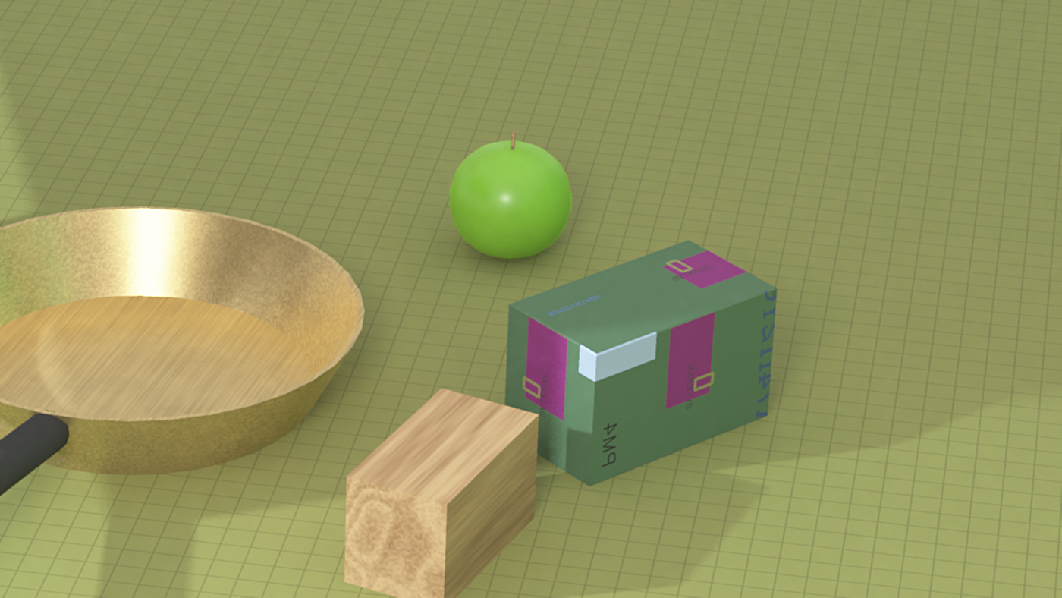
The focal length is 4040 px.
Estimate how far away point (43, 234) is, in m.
2.205
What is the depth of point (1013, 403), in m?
2.156
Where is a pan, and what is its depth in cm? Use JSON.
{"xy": [161, 338], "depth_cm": 217.5}
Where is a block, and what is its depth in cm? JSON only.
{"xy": [441, 497], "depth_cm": 192.9}
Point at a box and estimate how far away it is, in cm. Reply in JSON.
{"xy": [641, 360], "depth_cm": 204.9}
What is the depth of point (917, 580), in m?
1.992
